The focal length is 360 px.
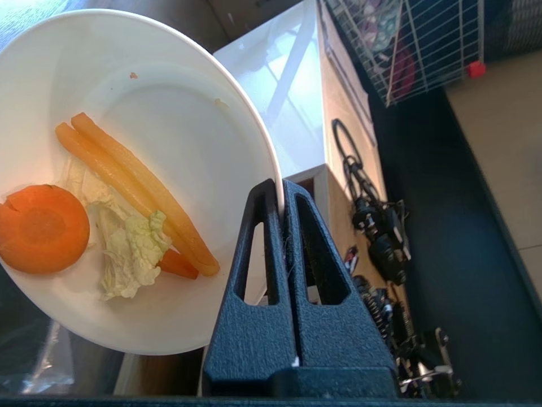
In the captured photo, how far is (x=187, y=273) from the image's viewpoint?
161 mm

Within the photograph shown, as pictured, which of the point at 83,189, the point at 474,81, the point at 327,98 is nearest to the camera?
the point at 83,189

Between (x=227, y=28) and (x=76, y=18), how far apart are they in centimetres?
143.0

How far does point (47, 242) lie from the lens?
0.140 metres

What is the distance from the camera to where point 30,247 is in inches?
5.36

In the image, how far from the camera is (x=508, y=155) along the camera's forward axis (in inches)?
31.63

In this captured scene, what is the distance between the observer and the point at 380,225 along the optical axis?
1.741 ft

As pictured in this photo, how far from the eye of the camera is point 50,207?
143mm

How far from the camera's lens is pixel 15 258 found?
13.5 centimetres

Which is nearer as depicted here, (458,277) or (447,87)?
(458,277)

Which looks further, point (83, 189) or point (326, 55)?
point (326, 55)

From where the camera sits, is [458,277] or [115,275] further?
[458,277]

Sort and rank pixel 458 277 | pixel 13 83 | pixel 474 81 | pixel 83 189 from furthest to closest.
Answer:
pixel 474 81 → pixel 458 277 → pixel 83 189 → pixel 13 83

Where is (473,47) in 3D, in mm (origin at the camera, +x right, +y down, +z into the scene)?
(456, -351, 842)

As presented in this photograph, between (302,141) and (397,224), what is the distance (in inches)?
7.61

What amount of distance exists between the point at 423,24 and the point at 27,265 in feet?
2.975

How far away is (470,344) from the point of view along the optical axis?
70.0 cm

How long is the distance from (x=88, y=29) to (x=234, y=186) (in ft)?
0.249

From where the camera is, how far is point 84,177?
0.159 metres

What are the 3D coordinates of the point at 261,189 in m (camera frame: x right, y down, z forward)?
(-0.003, -0.005, 0.117)

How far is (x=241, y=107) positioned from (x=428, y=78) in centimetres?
92.1

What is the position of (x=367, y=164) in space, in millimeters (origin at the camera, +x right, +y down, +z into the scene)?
(188, -76, 722)

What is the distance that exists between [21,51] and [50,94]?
0.024m
